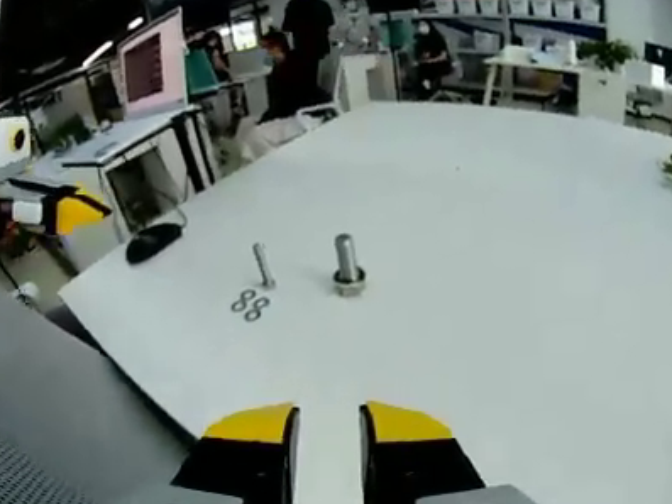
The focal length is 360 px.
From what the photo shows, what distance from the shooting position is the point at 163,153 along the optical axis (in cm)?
211.7

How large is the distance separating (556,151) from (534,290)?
0.509 meters

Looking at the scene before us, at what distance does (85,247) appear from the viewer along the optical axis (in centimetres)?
186.2

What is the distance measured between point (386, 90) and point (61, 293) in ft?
14.289

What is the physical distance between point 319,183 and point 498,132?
50.2cm

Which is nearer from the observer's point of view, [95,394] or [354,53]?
[95,394]

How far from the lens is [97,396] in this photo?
281 millimetres

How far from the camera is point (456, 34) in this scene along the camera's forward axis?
188.42 inches

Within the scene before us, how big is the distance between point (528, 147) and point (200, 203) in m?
0.735

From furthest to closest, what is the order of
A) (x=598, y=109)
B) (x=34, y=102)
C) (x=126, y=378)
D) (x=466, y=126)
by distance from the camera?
(x=34, y=102) → (x=598, y=109) → (x=466, y=126) → (x=126, y=378)

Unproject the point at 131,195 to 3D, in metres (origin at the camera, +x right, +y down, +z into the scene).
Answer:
(-1.516, -0.421, 2.317)

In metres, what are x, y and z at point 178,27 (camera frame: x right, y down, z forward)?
(-0.347, -0.506, 0.629)

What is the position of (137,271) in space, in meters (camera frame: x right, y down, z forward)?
(-0.315, 0.032, 0.507)

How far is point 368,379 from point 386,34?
4.534m

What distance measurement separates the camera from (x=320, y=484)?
0.221 meters

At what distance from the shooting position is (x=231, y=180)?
77.5 cm

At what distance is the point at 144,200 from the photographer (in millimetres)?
2421

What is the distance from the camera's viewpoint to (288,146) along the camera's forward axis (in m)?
0.925

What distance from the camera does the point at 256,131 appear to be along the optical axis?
89.55 inches

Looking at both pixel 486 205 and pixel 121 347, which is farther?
pixel 486 205

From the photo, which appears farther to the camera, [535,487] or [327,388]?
[327,388]

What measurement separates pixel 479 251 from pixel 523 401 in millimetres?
219

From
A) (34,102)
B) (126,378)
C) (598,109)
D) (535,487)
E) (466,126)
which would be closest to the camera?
(535,487)
